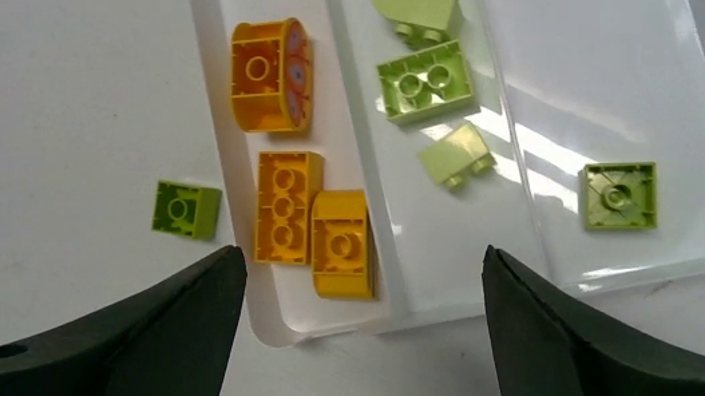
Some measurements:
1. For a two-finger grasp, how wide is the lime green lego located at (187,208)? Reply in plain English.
It measures about 0.038 metres.
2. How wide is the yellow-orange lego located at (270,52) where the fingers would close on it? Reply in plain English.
0.046 metres wide.
